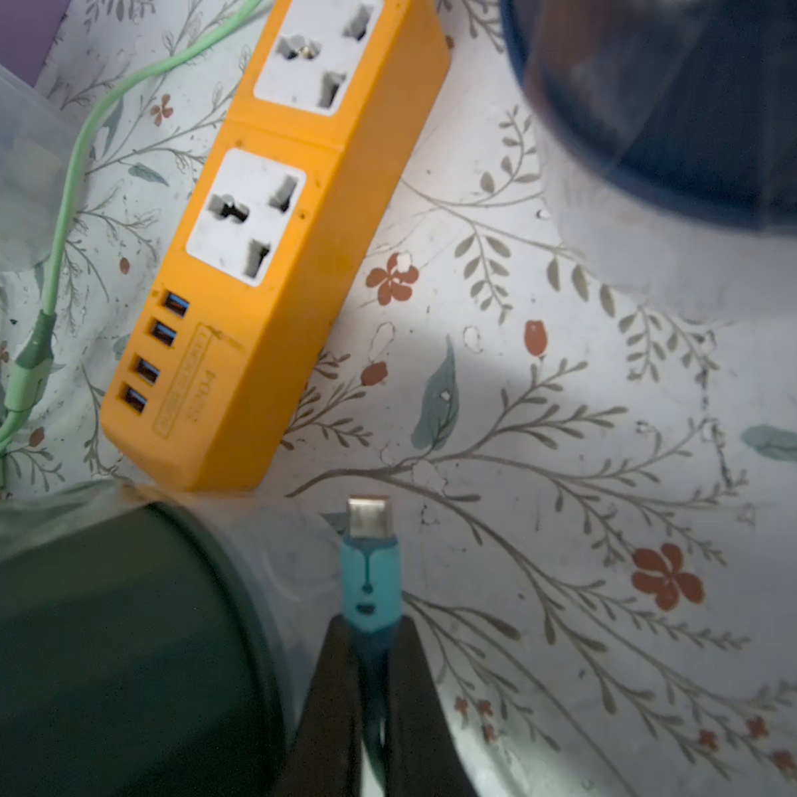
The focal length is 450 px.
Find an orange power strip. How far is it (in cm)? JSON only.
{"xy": [349, 64], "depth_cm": 12.8}
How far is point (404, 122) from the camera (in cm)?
14.1
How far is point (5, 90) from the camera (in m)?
0.185
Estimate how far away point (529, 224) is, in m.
0.130
